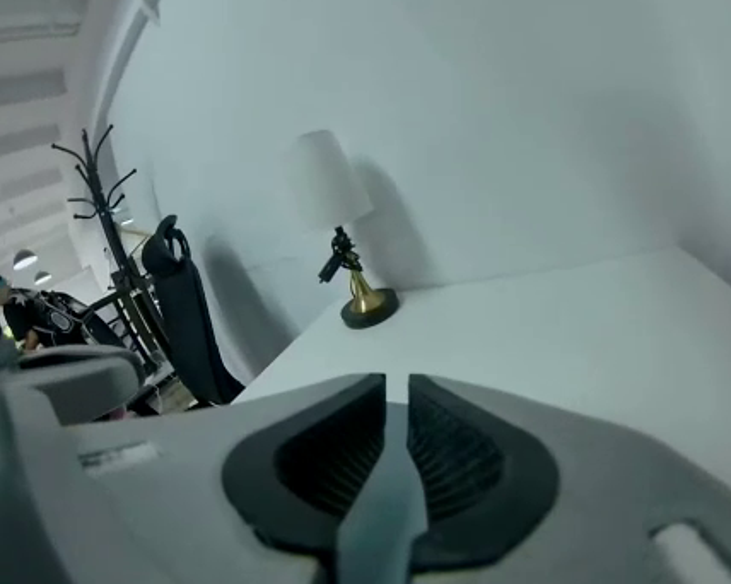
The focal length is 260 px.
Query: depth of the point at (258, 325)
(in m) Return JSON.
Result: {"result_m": 1.071}
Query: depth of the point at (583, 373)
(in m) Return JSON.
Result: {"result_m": 0.245}
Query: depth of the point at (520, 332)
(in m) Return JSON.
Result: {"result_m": 0.354}
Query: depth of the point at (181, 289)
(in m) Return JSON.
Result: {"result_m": 0.784}
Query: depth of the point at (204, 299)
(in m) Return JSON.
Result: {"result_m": 0.741}
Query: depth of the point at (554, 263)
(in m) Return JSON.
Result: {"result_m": 0.442}
